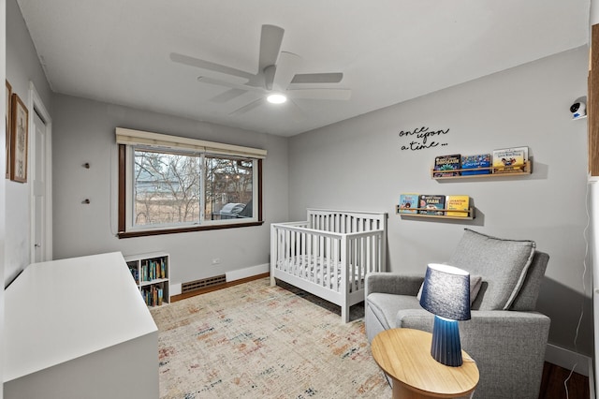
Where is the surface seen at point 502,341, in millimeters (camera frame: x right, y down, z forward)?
(1138, 796, 1457)

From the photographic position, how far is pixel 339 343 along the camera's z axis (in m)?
2.23

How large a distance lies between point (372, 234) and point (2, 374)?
2.74 metres

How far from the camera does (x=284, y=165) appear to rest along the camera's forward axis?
4508 millimetres

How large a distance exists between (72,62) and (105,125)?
3.10 feet

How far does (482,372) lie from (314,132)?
3351 millimetres

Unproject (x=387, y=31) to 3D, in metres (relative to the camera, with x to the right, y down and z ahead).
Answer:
(0.56, -1.08, 1.66)

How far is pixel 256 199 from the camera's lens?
416cm

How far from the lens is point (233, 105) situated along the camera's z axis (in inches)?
118

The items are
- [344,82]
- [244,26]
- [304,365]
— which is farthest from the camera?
[344,82]

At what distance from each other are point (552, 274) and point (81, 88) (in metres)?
4.39

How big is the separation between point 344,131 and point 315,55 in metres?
1.71

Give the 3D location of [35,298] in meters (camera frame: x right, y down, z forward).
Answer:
(-1.25, 0.47, 1.23)

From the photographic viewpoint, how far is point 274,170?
4379 mm

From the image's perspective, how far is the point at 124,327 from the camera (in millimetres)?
925

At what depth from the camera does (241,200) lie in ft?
13.4

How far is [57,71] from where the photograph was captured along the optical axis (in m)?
2.18

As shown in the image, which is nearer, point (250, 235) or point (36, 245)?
point (36, 245)

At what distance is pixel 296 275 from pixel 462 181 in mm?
2083

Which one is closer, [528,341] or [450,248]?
[528,341]

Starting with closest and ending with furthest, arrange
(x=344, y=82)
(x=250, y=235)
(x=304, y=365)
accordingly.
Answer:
(x=304, y=365)
(x=344, y=82)
(x=250, y=235)

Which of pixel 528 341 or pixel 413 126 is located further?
pixel 413 126

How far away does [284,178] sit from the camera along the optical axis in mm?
4500
